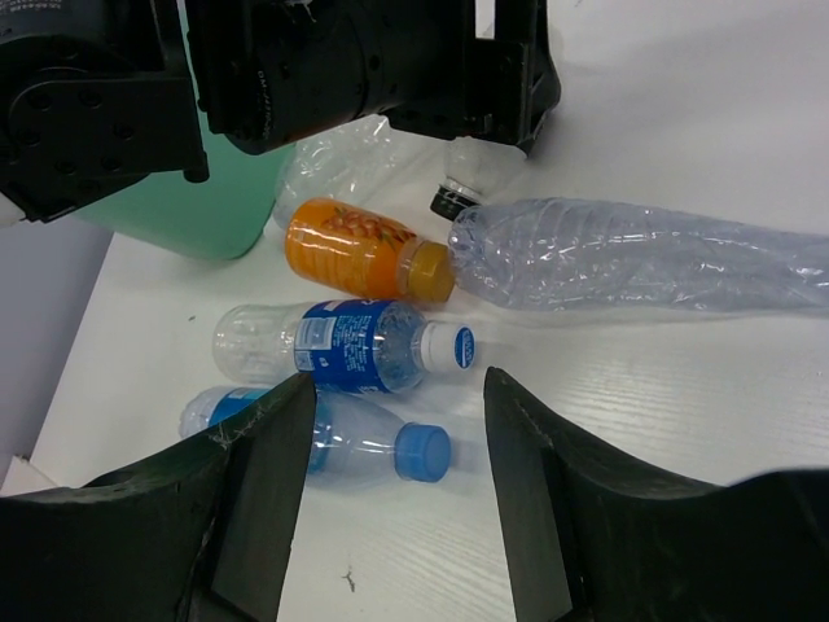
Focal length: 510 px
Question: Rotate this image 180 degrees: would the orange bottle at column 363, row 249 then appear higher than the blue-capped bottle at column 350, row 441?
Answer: no

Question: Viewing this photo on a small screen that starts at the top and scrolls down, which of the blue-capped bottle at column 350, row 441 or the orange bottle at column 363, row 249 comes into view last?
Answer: the blue-capped bottle

